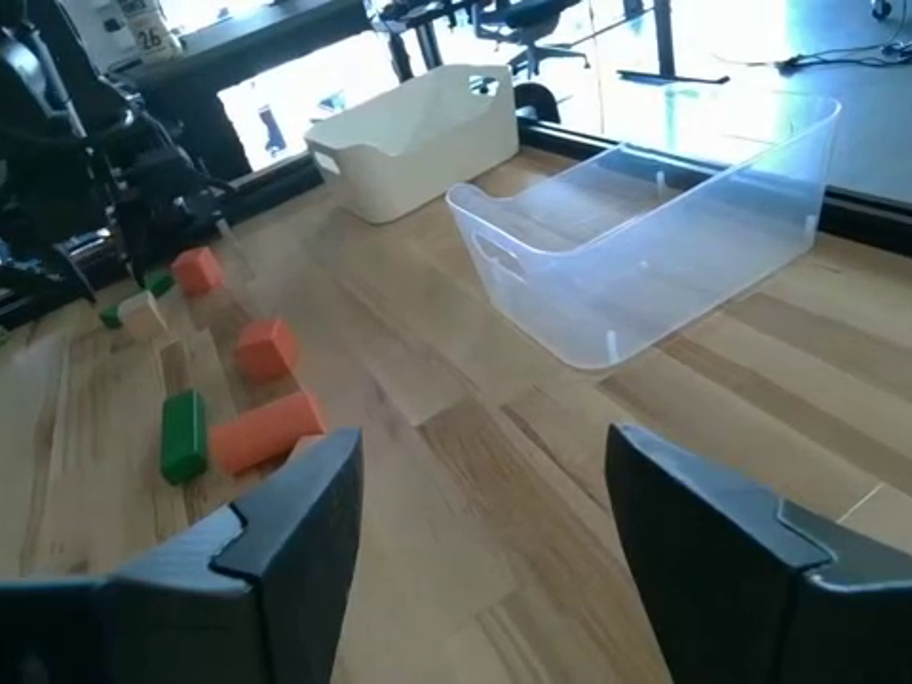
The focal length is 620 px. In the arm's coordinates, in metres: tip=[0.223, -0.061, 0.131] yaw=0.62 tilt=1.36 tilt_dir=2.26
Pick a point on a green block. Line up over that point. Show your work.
Green block: pixel (183, 420)
Going straight down, the gripper lands: below the picture
Gap right in the picture ≈ -0.214 m
Gap up in the picture ≈ 0.218 m
Picture right, in the arm's axes = (cos(yaw), sin(yaw)) = (cos(0.62), sin(0.62)) = (0.814, 0.581)
Picture up, in the arm's axes = (-sin(yaw), cos(yaw)) = (-0.581, 0.814)
Move = gap right · picture right + gap up · picture up = -0.214 · (0.814, 0.581) + 0.218 · (-0.581, 0.814) = (-0.301, 0.053) m
Goal = tip + move = (0.223, -0.061) + (-0.301, 0.053) = (-0.078, -0.008) m
Distance to move = √((-0.301)² + 0.053²) = 0.306 m
Lined up before the move (within 0.02 m)? 0.306 ≥ 0.02, so no
